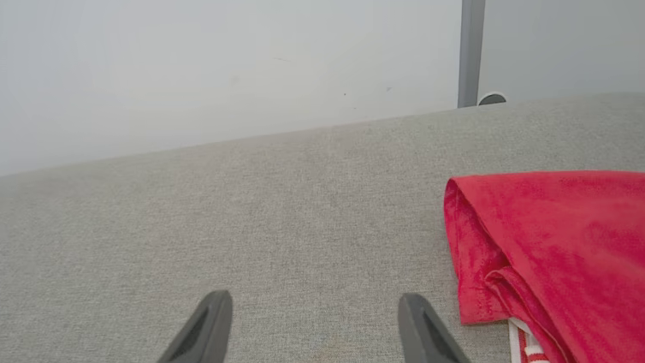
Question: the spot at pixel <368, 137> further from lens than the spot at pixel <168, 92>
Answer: No

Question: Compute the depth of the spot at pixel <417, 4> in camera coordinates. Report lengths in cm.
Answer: 60.6 centimetres

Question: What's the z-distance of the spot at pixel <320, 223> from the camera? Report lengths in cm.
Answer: 31.3 centimetres

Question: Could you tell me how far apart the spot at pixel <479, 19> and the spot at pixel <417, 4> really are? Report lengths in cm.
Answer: 9.8 centimetres

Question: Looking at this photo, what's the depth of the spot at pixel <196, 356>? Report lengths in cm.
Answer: 7.7 centimetres

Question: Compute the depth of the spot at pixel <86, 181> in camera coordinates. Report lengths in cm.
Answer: 45.3 centimetres

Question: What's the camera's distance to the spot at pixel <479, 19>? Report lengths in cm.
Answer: 63.6 centimetres

